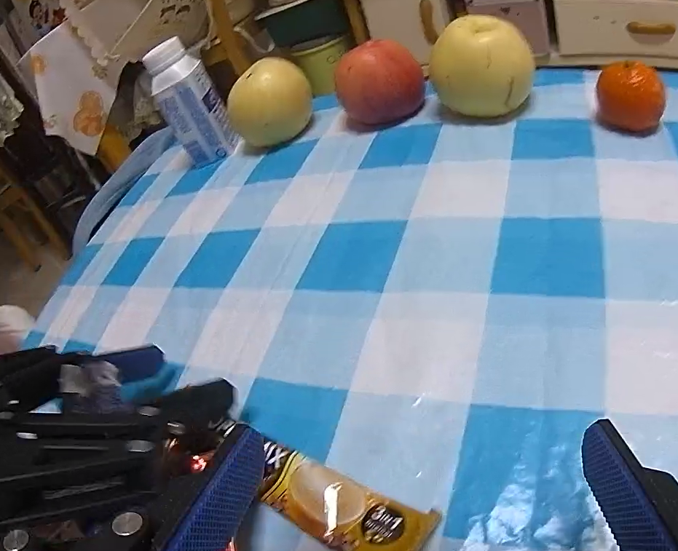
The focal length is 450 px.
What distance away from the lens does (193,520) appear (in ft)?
0.25

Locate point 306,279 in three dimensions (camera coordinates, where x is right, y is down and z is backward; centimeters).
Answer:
(-1.9, 0.2, -26.4)

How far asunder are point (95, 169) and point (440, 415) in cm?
159.6

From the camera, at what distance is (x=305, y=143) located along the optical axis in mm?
392

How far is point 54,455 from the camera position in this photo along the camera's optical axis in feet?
0.37

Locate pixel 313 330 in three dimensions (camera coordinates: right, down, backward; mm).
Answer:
(-14, 28, -235)

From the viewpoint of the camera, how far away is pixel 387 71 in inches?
12.81

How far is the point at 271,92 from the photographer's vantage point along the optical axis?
0.37m

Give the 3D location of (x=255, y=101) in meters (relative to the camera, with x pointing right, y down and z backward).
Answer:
(-0.078, -0.152, -0.373)

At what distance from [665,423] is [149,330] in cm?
30.6

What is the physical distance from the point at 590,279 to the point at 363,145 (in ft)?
0.71

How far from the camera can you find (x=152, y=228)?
1.319 feet

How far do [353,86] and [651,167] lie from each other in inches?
8.94

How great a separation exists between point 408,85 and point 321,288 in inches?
7.45

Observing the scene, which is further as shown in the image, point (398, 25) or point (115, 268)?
point (398, 25)

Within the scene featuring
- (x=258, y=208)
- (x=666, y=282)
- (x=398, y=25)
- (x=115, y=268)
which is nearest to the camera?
(x=666, y=282)

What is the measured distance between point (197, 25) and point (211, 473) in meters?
1.52

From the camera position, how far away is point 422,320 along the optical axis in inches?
8.38

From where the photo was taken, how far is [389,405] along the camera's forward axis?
0.618ft

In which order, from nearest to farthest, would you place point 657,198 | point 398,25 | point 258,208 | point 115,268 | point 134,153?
point 657,198, point 258,208, point 115,268, point 134,153, point 398,25

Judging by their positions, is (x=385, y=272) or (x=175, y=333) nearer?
(x=385, y=272)

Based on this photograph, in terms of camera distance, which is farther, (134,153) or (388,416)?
(134,153)

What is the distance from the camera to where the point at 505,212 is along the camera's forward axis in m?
0.24
